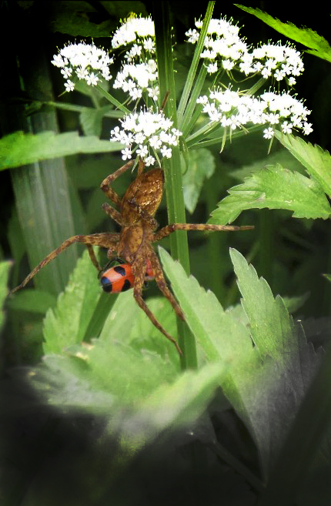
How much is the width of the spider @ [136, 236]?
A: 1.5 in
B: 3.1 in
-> A
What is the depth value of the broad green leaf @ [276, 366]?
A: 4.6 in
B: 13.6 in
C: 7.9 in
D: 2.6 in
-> A
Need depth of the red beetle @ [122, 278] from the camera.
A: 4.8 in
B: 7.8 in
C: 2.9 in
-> A
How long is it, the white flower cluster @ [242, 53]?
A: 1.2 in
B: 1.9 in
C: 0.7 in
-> C
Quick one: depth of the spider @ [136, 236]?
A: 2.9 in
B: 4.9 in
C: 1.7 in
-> B
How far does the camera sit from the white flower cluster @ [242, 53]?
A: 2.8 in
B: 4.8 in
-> B
